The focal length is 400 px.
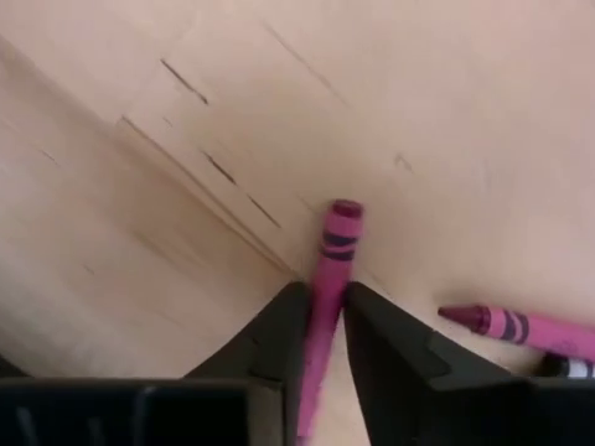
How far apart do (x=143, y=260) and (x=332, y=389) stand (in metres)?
0.060

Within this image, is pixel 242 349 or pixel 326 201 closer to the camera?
pixel 242 349

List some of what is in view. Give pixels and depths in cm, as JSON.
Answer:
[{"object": "pink crayon", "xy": [322, 304], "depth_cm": 9.6}]

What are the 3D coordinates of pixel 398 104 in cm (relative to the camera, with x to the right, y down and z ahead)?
(2.2, -2.6, 9.0)

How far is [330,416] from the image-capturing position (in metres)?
0.109

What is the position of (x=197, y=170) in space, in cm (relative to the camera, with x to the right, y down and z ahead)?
(-2.3, -1.2, 9.4)

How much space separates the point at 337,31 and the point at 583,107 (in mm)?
57

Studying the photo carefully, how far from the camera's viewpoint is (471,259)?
3.90 inches

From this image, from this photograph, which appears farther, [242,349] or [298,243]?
[298,243]

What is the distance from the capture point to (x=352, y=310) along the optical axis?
0.093 meters

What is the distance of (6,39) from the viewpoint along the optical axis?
0.284 ft

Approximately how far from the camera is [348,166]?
94 millimetres

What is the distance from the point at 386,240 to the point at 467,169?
25 millimetres

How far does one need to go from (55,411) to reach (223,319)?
0.069 meters

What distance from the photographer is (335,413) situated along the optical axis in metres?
0.109

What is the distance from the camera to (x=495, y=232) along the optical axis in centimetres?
9.8

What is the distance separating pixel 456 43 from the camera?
0.285 ft
